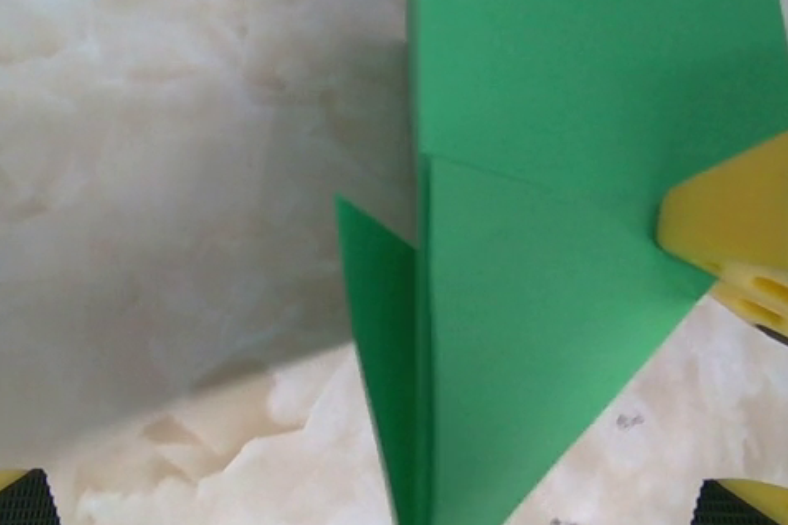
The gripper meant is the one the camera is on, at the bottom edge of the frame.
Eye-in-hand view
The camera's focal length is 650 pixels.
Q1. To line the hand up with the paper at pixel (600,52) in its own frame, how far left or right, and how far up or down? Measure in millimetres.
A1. right by 60; up by 49

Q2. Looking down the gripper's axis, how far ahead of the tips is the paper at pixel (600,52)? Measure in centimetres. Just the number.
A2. 11.1

